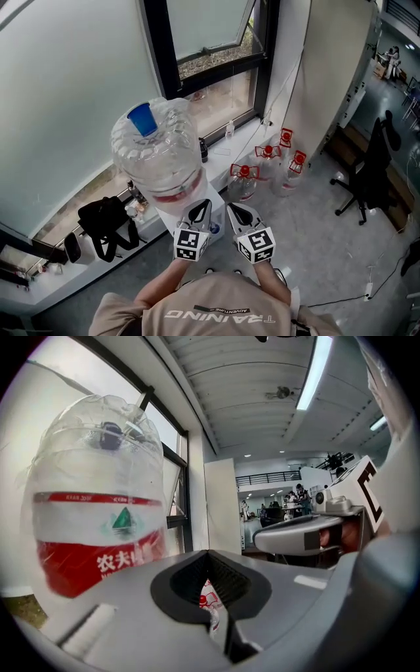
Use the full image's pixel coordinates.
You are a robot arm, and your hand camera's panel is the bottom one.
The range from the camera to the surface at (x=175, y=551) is 1.3 m.
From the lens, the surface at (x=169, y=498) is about 1.3 m away.
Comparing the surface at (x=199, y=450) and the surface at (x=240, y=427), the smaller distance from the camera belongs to the surface at (x=199, y=450).
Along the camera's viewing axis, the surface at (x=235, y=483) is 1.2 m out.
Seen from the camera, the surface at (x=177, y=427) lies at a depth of 1.4 m.
